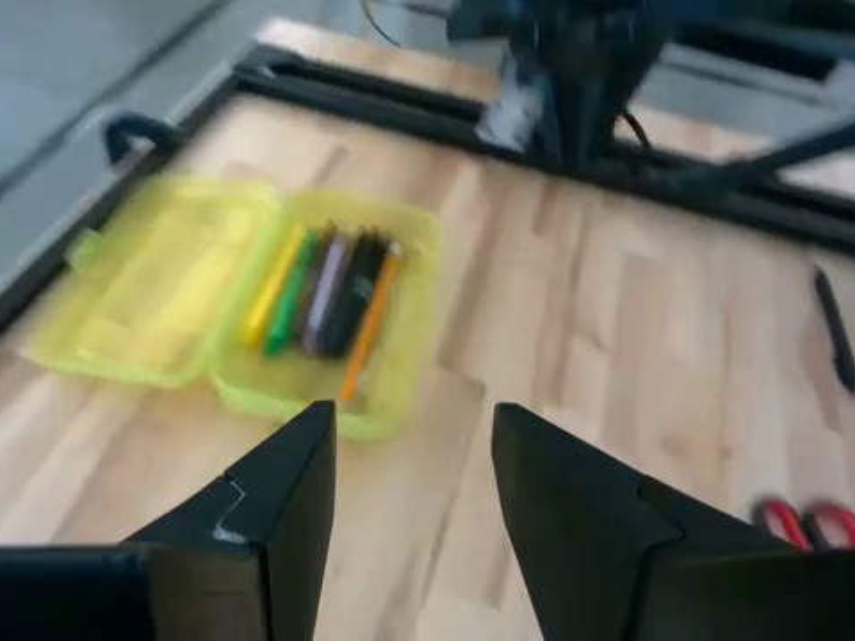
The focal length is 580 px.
Prompt: Going 30 inches along the direction the fingers point: short of the orange pencil at column 390, row 266 still? Return a boolean.
Response: false

Prompt: how much further forward from the gripper tips to the yellow pen at column 257, row 319
Report lengths in inches.
Response: 13.1 inches

Prompt: Tell me the along-axis distance from the gripper's tips to the scissors at column 827, row 519. Report lengths in inches.
Response: 8.8 inches

Prompt: Which way is the yellow pen at column 257, row 319 from the fingertips, left or right, and how far, in inches?
Response: 3.7 inches left

